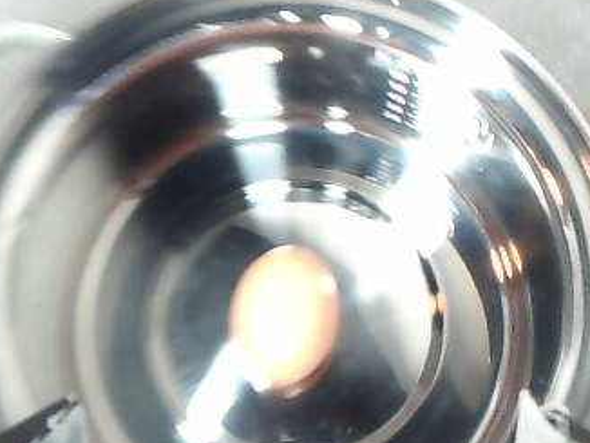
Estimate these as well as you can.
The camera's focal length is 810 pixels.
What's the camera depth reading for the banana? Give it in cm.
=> not in frame
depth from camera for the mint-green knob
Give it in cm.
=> no mint-green knob in this image
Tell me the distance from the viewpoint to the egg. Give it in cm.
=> 35.6
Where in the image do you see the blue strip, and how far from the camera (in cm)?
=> no blue strip visible
